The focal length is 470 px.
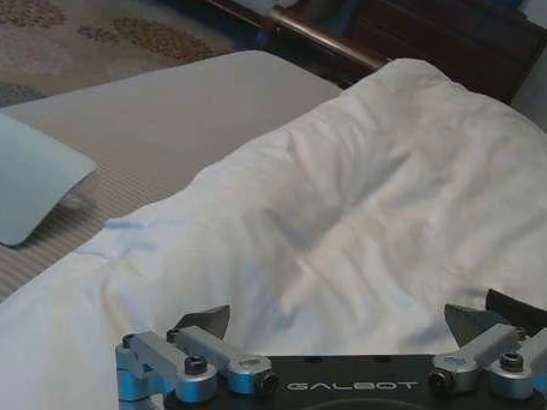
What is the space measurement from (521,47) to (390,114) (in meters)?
2.189

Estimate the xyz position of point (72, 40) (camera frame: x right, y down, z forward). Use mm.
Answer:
(-921, -761, 2258)

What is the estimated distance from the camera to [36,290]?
0.316 m

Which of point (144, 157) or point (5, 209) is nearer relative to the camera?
point (5, 209)

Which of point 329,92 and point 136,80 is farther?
point 329,92

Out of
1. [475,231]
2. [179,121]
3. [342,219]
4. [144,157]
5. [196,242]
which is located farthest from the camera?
[179,121]

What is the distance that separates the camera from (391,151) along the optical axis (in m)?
0.728

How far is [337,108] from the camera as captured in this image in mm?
808

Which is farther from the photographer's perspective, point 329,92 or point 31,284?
point 329,92

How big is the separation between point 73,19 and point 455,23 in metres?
2.076

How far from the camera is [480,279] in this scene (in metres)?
0.546

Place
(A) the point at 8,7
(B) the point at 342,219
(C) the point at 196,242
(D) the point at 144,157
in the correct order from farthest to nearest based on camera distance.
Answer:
(A) the point at 8,7
(D) the point at 144,157
(B) the point at 342,219
(C) the point at 196,242

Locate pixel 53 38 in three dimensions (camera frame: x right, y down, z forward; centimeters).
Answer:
(-98.0, -74.4, 219.8)

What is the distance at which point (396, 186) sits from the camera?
677 millimetres

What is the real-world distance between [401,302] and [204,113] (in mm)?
720

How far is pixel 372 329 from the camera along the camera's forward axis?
0.413m

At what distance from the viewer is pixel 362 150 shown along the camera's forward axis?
677 mm

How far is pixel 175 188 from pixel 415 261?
0.416 metres

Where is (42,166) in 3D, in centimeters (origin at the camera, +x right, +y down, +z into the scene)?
(-28.7, -4.9, 61.6)

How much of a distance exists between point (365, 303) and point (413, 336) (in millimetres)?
51

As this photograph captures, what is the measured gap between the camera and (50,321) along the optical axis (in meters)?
0.289

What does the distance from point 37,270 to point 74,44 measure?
196.8 cm

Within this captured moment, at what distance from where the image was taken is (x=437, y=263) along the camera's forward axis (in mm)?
548
